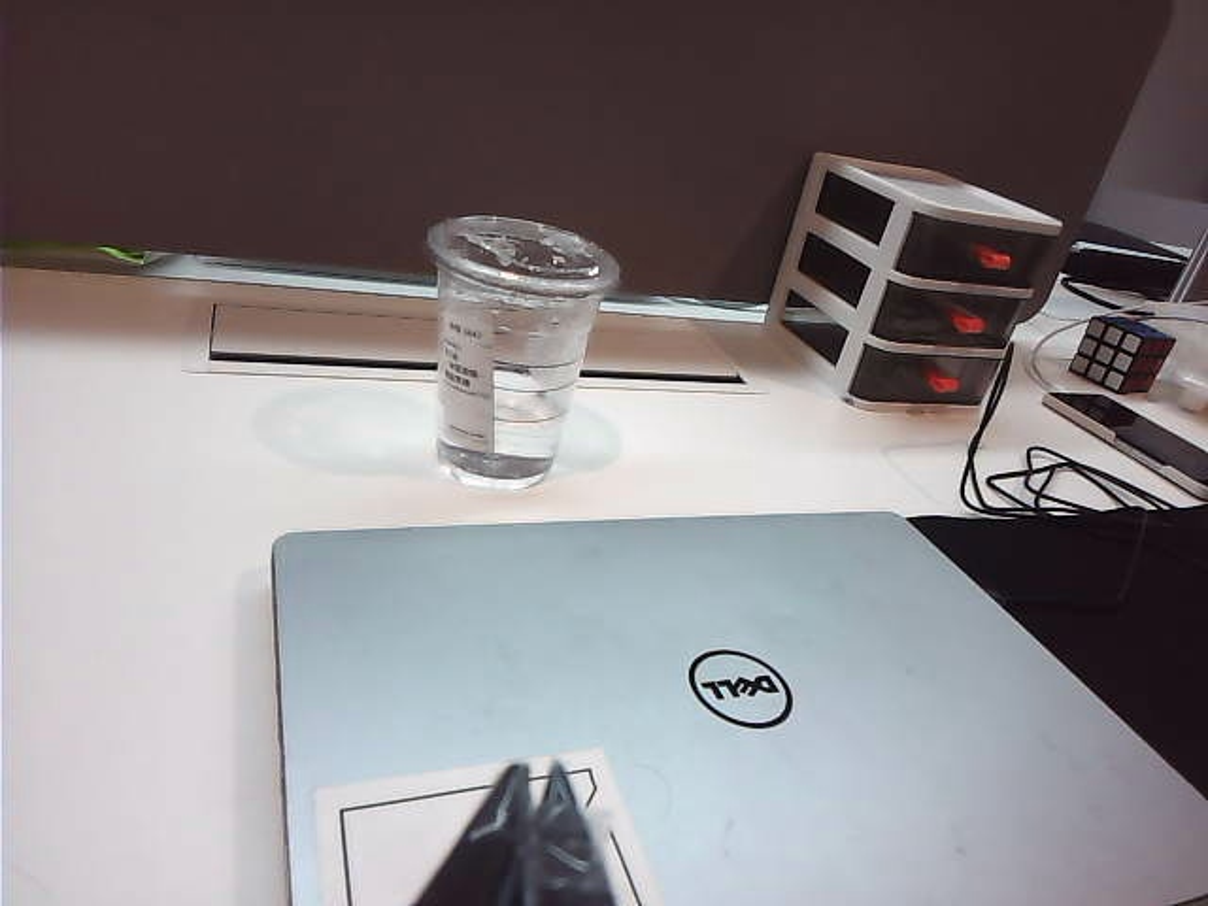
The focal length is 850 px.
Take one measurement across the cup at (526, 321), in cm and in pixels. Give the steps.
Actual size ≈ 13.7 cm
Edges: (521, 219), (534, 481)
Size in pixels = √((534 - 521)² + (481 - 219)²) = 262 px
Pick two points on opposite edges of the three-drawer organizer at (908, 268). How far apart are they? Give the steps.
Actual size ≈ 19.3 cm
Edges: (787, 245), (1010, 333)
Size in pixels = √((1010 - 787)² + (333 - 245)²) = 240 px
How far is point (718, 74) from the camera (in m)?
0.649
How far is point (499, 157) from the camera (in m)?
0.634
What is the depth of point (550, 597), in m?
0.347
